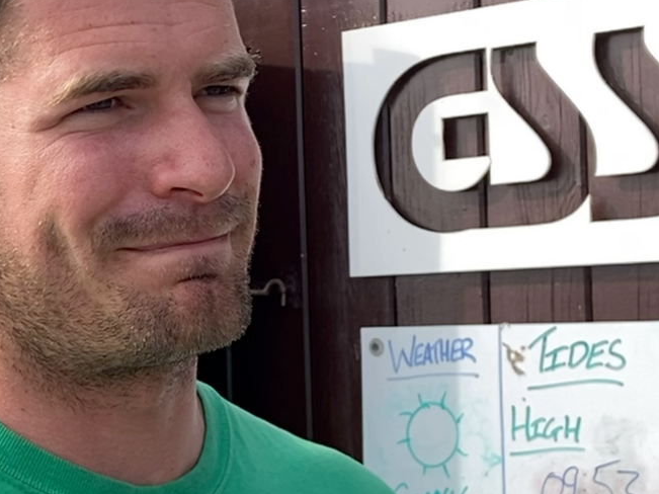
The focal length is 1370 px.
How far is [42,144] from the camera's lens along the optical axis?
1127 millimetres

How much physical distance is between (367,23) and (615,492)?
3.24 feet

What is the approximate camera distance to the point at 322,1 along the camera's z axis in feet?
9.03

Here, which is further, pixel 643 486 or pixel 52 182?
pixel 643 486

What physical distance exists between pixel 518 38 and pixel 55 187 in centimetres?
152

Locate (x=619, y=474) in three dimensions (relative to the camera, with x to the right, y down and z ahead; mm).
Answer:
(489, 387, 2417)

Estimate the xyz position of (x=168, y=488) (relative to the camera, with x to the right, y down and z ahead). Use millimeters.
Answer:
(-138, 207, 1168)

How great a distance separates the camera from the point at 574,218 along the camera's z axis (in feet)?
8.00

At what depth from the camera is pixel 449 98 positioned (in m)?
2.57

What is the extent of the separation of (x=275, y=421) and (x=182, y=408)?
5.28ft

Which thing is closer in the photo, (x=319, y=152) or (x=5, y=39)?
(x=5, y=39)

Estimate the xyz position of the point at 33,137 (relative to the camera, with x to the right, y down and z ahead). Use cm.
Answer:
(-25, -9, 113)

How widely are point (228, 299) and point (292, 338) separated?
1637mm

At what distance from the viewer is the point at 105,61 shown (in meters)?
1.12

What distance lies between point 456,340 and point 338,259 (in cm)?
30

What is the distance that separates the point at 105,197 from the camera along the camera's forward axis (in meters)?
1.11

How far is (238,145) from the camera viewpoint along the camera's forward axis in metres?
1.21

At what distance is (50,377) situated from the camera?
115cm

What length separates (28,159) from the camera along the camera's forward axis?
1131 mm

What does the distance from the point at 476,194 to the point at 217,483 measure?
1.41 metres
